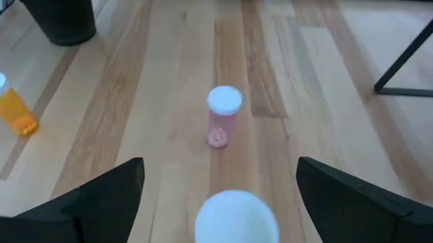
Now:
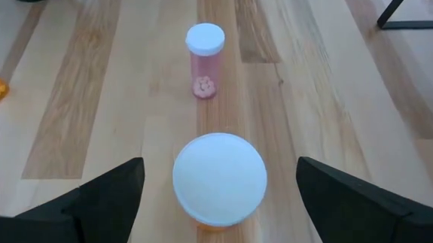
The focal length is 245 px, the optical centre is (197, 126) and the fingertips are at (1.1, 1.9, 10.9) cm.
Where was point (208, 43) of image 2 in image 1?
[227, 105]
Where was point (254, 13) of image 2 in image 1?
[264, 71]
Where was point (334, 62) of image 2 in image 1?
[336, 121]
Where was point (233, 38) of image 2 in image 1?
[245, 94]
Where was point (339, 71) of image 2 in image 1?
[340, 131]
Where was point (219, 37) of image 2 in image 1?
[236, 100]
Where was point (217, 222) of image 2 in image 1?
out of view
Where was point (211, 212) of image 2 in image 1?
out of view
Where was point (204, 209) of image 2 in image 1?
out of view
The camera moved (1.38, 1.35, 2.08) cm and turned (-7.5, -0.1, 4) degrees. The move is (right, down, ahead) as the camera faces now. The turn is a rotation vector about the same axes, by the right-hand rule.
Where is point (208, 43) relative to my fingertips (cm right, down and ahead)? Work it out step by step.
Same point in image 1: (227, 105)
Lens distortion: small
With the camera's turn undone = (227, 105) rotated by (7.5, 0.1, -4) degrees = (225, 70)
Disparity in y = 70 − 43 = 27 px
Pixels from centre = 70 − 126 = -56 px
Depth = (focal length × move down − pixels from centre × move ahead) ÷ disparity = (245 × 1.35 − (-56) × 2.08) ÷ 27 = (330.75 − (-116.48)) ÷ 27 = 447.23 ÷ 27 = 16.6 cm
Right of the camera = (x − centre x) × depth ÷ focal length = (208 − 197) × 16.6 ÷ 245 = 0.7 cm
Down from the camera = (y − centre y) × depth ÷ focal length = (43 − 126) × 16.6 ÷ 245 = -5.6 cm
Offset = (right, down, depth) − fingertips = (0.7, -5.6, 16.6) − (1.1, 1.9, 10.9) = (-0.4, -7.5, 5.7) cm
Would closing now pinch that exact spot? no
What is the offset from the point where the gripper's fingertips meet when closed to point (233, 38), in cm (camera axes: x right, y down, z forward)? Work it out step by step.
Same point in image 1: (245, 94)
Lens distortion: small
With the camera's turn undone = (245, 94) rotated by (7.5, 0.1, -4) degrees = (243, 57)
Disparity in y = 57 − 38 = 19 px
Pixels from centre = 57 − 126 = -69 px
Depth = (focal length × move down − pixels from centre × move ahead) ÷ disparity = (245 × 1.35 − (-69) × 2.08) ÷ 19 = (330.75 − (-143.52)) ÷ 19 = 474.27 ÷ 19 = 25.0 cm
Right of the camera = (x − centre x) × depth ÷ focal length = (233 − 197) × 25.0 ÷ 245 = 3.7 cm
Down from the camera = (y − centre y) × depth ÷ focal length = (38 − 126) × 25.0 ÷ 245 = -9.0 cm
Offset = (right, down, depth) − fingertips = (3.7, -9.0, 25.0) − (1.1, 1.9, 10.9) = (2.6, -10.9, 14.1) cm
Would closing now pinch that exact spot? no
